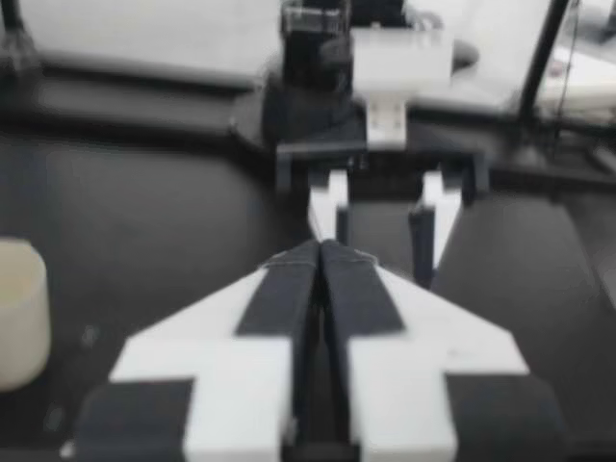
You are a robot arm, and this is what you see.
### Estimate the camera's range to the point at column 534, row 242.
25 in

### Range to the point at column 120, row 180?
25 in

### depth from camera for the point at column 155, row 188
25 in

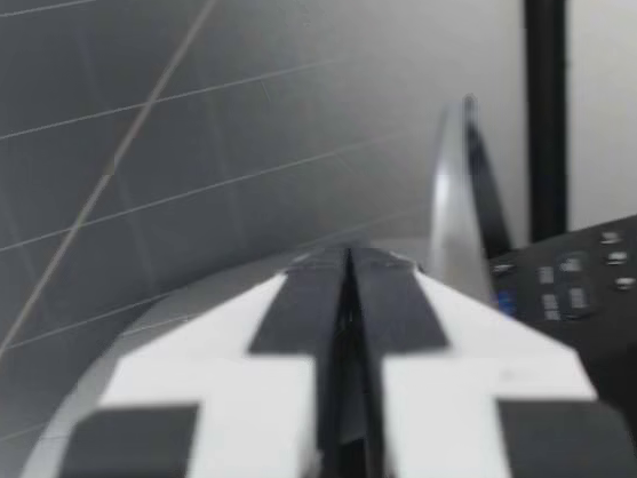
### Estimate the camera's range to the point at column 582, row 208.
18 in

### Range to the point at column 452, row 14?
16 in

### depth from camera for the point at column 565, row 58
17 in

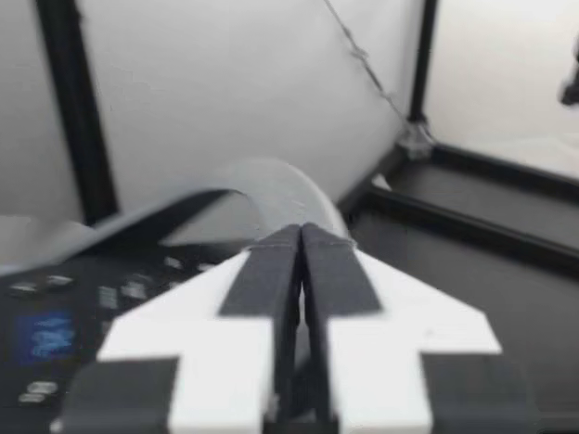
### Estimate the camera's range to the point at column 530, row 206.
28 in

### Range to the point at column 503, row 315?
24 in

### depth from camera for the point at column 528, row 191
29 in

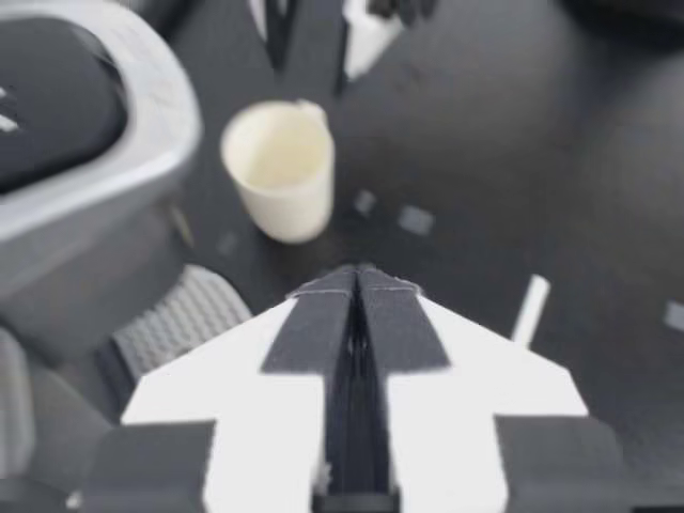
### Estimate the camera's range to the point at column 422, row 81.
23 in

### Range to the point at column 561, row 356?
19 in

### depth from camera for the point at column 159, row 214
11 in

